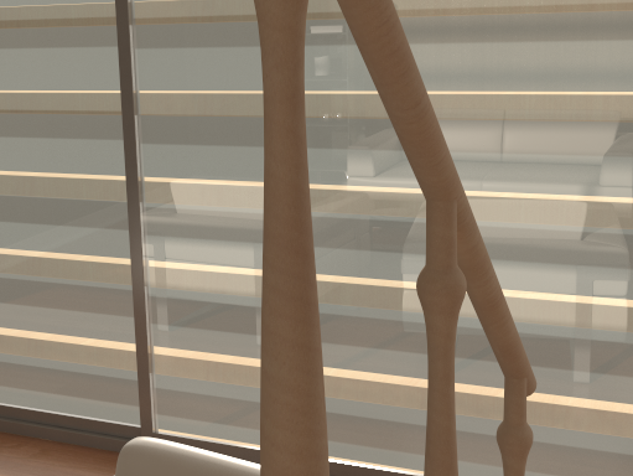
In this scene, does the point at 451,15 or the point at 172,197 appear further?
the point at 172,197

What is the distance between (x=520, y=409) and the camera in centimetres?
161

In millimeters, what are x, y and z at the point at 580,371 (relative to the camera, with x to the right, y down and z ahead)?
(765, 389, 3334)

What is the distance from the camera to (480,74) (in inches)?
127

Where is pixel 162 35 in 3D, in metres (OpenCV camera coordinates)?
(-0.50, -0.66, 3.56)

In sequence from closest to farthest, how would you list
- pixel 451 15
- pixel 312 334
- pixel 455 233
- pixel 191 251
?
1. pixel 312 334
2. pixel 455 233
3. pixel 451 15
4. pixel 191 251

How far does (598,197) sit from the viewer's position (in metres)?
3.20

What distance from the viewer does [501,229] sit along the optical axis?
3322 mm

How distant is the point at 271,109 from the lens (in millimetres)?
728

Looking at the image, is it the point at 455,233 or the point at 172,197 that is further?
the point at 172,197

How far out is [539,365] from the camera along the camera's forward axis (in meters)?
3.37

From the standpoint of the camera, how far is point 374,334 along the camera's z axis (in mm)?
3539

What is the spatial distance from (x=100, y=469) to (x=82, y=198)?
965mm

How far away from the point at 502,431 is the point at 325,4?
2004 mm

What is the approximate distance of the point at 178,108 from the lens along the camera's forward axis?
360 centimetres

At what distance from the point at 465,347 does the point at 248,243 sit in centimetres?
77

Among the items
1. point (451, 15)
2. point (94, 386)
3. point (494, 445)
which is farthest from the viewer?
point (94, 386)

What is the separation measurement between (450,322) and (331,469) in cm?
262

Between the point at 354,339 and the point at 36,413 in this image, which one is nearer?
the point at 354,339

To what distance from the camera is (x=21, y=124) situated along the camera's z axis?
3868mm

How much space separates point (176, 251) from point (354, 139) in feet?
2.48

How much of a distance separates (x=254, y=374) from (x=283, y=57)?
3.07 m

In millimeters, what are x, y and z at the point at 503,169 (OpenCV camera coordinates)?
(539, -201, 3278)
